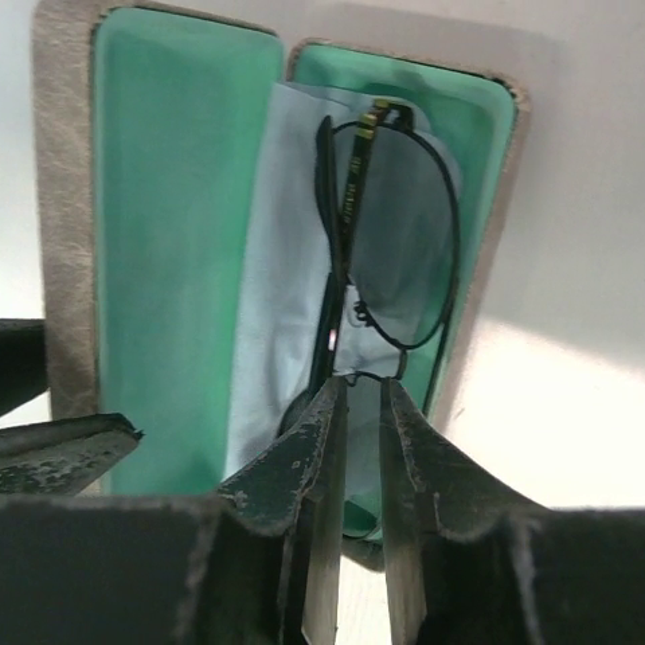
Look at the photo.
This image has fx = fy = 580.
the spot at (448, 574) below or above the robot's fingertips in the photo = below
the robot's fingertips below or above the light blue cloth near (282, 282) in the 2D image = below
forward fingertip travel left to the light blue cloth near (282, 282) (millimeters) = 41
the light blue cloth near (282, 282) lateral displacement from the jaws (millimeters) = left 25
